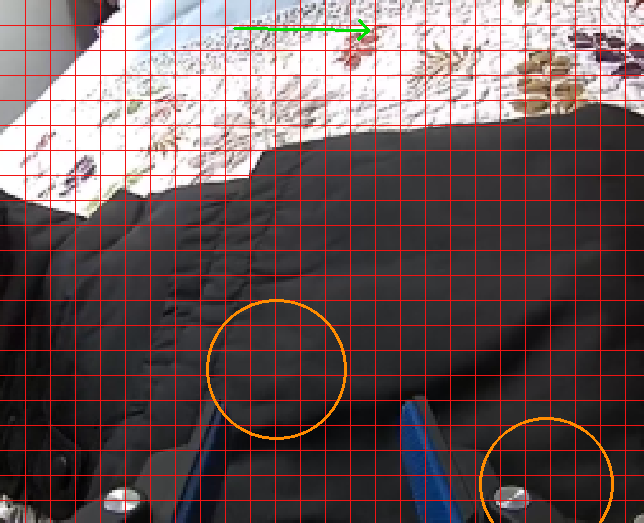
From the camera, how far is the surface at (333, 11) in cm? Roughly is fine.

The camera sees the surface at (333, 11) at a depth of 63 cm.

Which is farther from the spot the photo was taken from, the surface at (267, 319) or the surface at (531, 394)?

Of the surface at (267, 319) and the surface at (531, 394), the one with the larger depth is the surface at (267, 319).

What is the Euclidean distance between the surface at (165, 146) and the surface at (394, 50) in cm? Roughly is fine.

The real-world distance between the surface at (165, 146) and the surface at (394, 50) is approximately 27 cm.

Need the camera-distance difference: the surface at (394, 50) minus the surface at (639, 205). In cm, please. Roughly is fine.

The difference in camera distance, the surface at (394, 50) minus the surface at (639, 205), is 31 cm.

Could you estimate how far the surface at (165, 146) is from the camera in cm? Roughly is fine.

The distance from the camera to the surface at (165, 146) comes out to 51 cm.

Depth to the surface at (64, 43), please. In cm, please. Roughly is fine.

From the lens, the surface at (64, 43) is about 172 cm away.

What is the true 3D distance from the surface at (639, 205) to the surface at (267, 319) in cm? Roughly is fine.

The surface at (639, 205) and the surface at (267, 319) sit about 15 cm from each other.

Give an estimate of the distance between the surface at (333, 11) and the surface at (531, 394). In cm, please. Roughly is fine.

The estimated distance from the surface at (531, 394) to the surface at (333, 11) is 65 cm.

